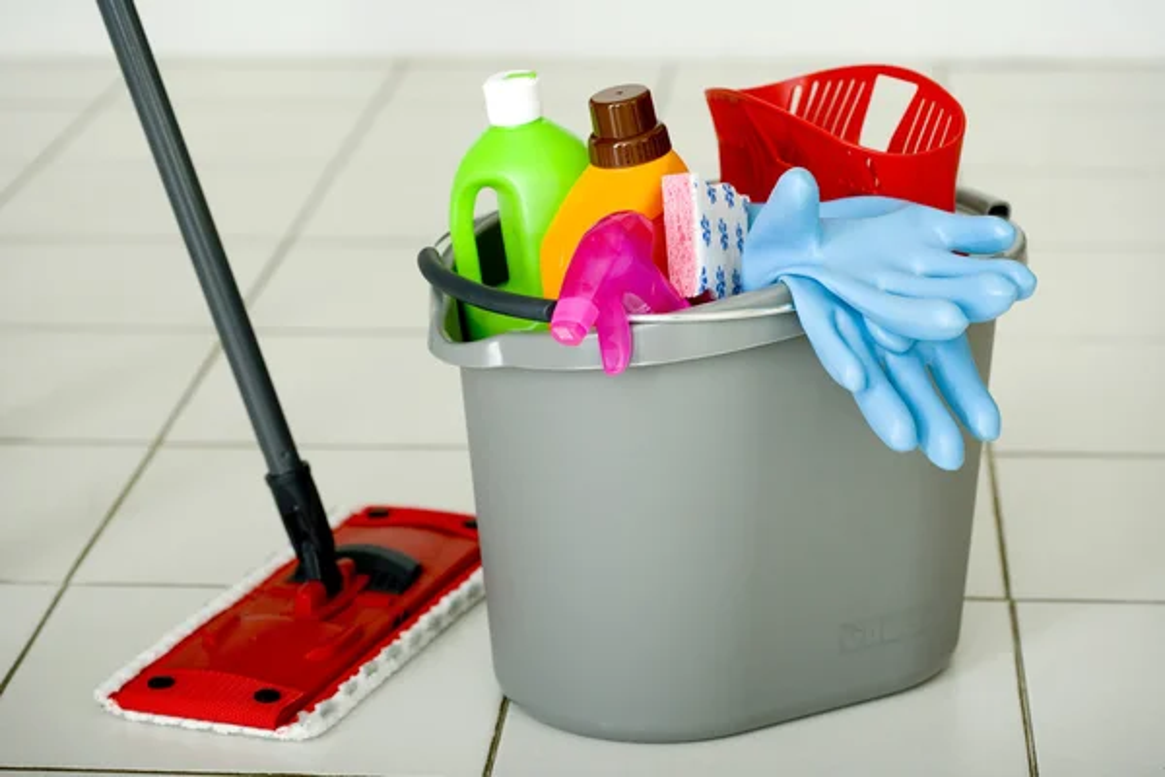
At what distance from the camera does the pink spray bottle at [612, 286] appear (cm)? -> It's 167.3 cm away.
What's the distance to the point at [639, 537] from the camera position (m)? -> Around 1.779 m.
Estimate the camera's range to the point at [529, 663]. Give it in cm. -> 188.9 cm.
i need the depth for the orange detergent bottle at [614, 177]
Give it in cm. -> About 172.5 cm from the camera.
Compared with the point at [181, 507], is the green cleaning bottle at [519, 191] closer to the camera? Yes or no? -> yes
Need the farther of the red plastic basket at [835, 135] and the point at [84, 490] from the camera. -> I'd go with the point at [84, 490].
